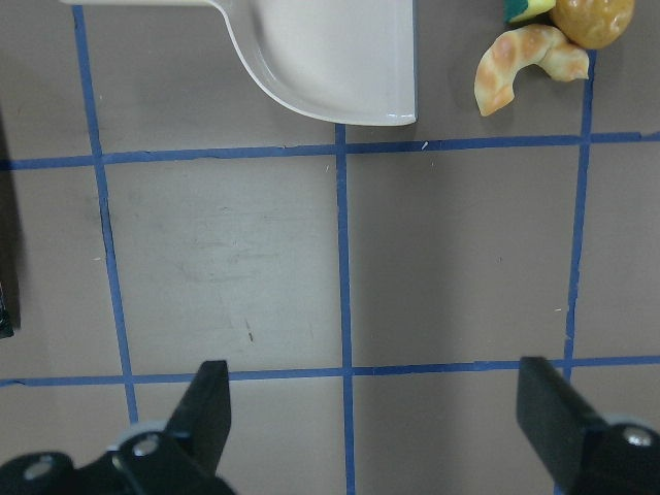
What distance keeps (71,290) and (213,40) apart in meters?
0.292

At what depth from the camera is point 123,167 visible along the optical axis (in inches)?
18.64

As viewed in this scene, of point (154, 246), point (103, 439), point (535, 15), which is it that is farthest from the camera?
point (103, 439)

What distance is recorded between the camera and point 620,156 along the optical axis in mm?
474

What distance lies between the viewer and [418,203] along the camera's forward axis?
48.2cm

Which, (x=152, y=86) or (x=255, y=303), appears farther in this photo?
(x=255, y=303)

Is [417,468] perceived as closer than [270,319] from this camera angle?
No

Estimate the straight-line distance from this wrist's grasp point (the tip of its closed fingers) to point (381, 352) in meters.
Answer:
0.367

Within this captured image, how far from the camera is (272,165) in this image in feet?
1.553

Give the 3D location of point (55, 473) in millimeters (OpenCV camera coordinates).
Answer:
(-52, 42, 88)

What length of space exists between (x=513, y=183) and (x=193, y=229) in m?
0.323

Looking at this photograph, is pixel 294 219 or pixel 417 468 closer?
pixel 294 219

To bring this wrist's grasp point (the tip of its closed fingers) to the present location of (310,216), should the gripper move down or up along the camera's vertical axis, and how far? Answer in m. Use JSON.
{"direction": "up", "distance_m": 0.069}

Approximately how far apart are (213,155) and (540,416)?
40.8 cm

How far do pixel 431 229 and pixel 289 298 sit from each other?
0.534ft

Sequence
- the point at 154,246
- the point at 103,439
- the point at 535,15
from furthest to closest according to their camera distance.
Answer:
the point at 103,439, the point at 154,246, the point at 535,15

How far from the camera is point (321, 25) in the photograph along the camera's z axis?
1.452ft

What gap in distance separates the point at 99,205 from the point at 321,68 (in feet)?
0.844

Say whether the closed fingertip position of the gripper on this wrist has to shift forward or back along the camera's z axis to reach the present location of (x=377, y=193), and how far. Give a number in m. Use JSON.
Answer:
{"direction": "forward", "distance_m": 0.321}

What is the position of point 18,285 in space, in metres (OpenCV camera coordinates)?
(-0.333, 0.041, 0.499)

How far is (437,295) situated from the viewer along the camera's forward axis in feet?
1.650

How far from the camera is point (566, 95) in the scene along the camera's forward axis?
462 millimetres

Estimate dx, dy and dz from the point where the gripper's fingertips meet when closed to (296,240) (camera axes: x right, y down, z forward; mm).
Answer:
(-54, -44, 330)

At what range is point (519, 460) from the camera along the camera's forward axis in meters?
0.546

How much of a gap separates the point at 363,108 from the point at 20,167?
0.341m

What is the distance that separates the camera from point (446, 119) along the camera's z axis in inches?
18.32

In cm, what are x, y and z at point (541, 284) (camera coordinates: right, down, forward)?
(21.1, 3.9, 50.1)
